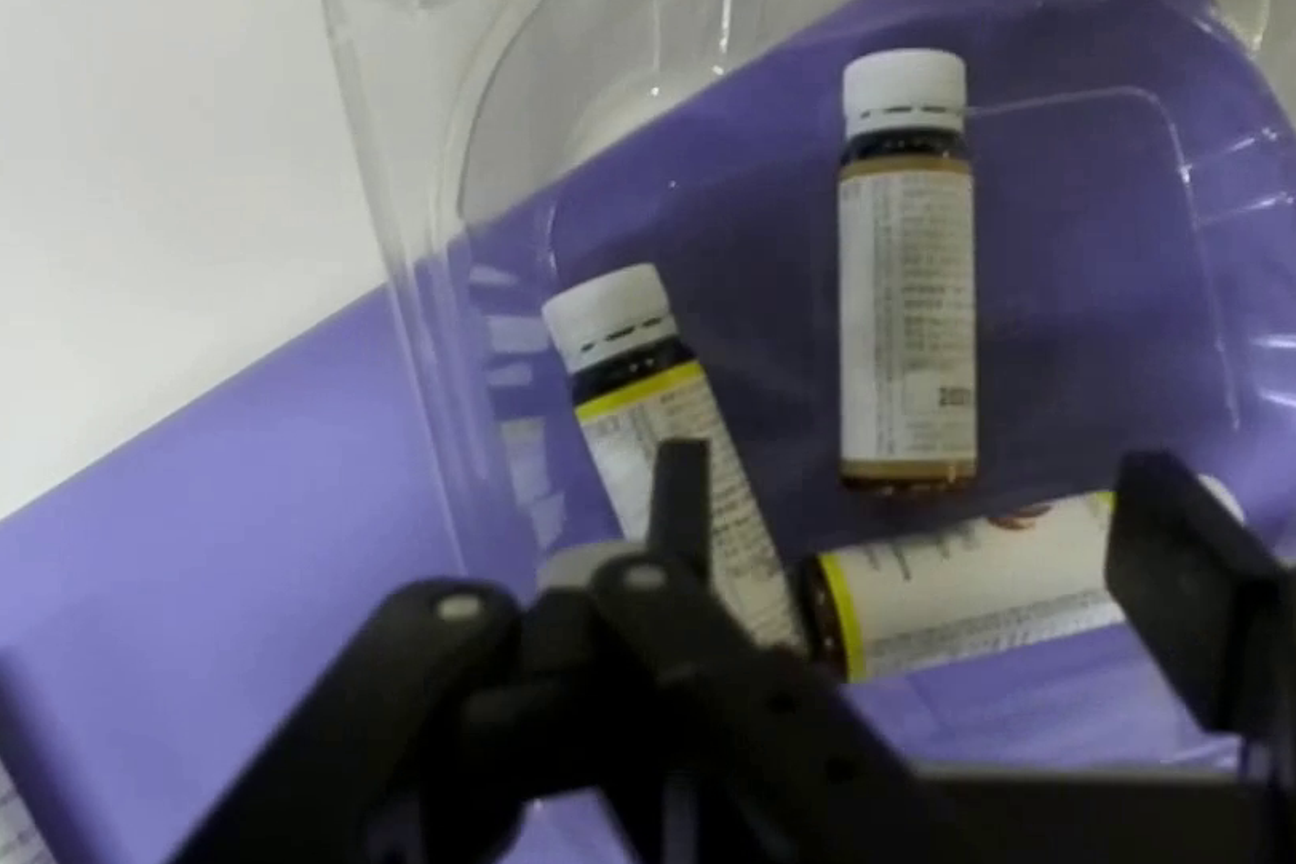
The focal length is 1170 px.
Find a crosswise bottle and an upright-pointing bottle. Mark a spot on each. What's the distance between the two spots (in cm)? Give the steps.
Crosswise bottle: pixel (980, 583), depth: about 20.3 cm
Upright-pointing bottle: pixel (908, 315), depth: about 20.2 cm
Difference in the image plane: about 4.8 cm
Depth difference = 20.3 - 20.2 = 0.1 cm
Total distance = sqrt(difference in the image plane^2 + depth difference^2) = sqrt(4.8^2 + 0.1^2) = 4.8 cm
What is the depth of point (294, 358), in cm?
21.9
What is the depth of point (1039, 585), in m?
0.203
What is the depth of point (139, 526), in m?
0.217
